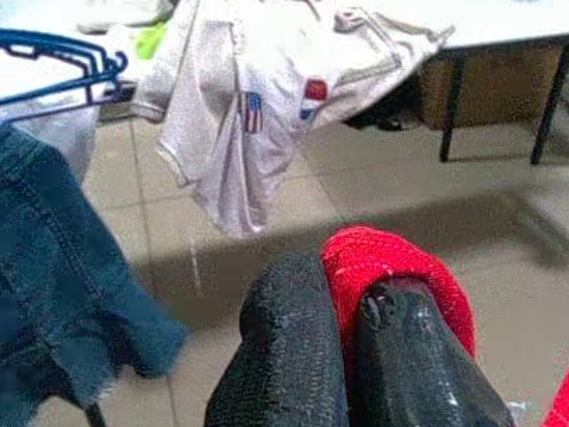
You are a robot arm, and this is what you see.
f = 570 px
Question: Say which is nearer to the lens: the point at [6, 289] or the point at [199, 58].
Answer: the point at [6, 289]

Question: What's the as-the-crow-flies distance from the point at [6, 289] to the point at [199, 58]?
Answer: 354 millimetres

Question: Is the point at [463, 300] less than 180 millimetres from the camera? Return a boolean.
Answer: true

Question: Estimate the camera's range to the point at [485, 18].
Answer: 883 millimetres

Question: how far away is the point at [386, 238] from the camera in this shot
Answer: 89 millimetres

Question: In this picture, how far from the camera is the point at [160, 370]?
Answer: 620 millimetres

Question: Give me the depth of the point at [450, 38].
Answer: 824 millimetres

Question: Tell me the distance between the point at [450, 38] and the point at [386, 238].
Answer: 810 millimetres

